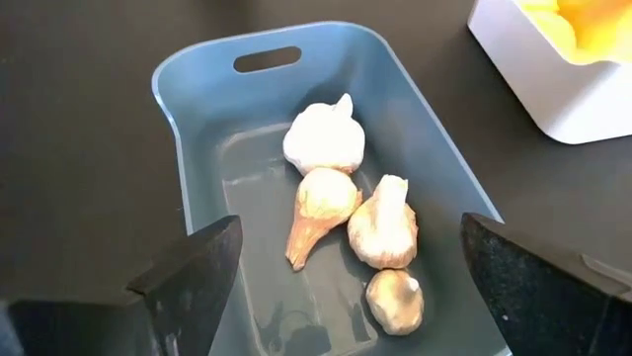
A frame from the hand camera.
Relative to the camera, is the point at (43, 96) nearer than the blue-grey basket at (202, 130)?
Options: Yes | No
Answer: No
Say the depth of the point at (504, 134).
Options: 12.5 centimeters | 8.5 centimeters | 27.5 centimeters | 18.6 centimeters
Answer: 27.5 centimeters
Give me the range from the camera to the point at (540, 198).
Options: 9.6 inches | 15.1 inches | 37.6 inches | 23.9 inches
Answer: 9.6 inches
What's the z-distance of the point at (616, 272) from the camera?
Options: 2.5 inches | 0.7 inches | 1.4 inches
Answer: 2.5 inches
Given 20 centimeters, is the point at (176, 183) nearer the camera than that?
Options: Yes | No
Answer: No
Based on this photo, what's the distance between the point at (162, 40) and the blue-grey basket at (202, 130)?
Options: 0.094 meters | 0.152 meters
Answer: 0.152 meters
